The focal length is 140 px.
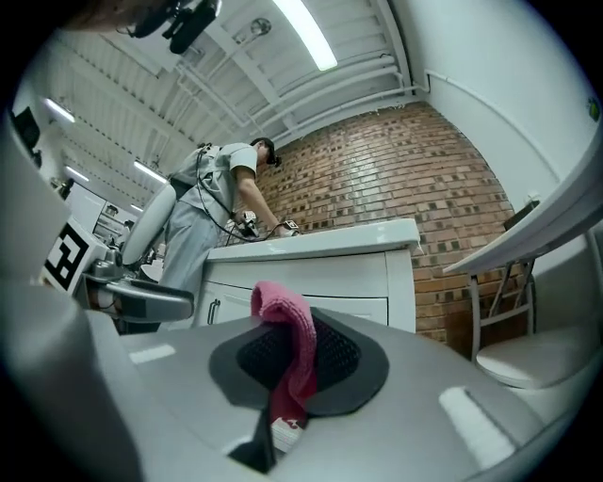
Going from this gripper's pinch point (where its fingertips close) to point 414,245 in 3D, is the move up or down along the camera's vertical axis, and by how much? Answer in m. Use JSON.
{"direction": "up", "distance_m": 0.040}

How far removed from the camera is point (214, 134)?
68.54 inches

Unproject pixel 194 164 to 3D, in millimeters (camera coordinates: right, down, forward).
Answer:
(-536, -368, 558)

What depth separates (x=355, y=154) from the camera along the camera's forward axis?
106.8 centimetres

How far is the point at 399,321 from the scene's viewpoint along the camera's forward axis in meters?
0.213

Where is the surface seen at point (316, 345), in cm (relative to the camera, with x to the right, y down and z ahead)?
(1.0, 7.7, 8.8)

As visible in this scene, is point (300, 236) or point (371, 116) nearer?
point (300, 236)

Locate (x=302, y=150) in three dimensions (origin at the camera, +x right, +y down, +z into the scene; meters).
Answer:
(0.002, -1.030, 1.503)

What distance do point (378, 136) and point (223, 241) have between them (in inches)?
78.48

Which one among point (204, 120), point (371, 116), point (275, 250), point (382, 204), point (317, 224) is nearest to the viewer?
point (275, 250)

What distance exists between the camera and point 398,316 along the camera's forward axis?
21.7 centimetres

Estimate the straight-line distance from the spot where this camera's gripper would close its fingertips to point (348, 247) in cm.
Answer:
21.0

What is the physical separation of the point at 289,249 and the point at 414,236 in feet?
0.911

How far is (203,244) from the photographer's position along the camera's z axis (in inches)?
22.53

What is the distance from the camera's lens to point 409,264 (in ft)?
0.792

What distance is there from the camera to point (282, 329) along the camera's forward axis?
0.085 metres

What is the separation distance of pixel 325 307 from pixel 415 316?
18.0 cm

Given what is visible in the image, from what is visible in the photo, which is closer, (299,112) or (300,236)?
(300,236)

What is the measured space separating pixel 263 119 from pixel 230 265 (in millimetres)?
2072

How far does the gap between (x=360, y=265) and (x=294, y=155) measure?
163.1 cm

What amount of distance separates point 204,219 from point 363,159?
1.165 meters

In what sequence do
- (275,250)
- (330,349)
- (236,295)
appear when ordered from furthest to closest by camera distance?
(236,295)
(275,250)
(330,349)

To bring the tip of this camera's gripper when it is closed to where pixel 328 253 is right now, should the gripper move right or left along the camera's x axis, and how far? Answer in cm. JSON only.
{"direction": "right", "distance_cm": 6.7}

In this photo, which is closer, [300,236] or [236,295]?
[300,236]

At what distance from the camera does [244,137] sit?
1.835 m

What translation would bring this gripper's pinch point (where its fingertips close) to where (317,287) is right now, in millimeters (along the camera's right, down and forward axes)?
(41, 64, 220)

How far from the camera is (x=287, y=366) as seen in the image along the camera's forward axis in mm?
89
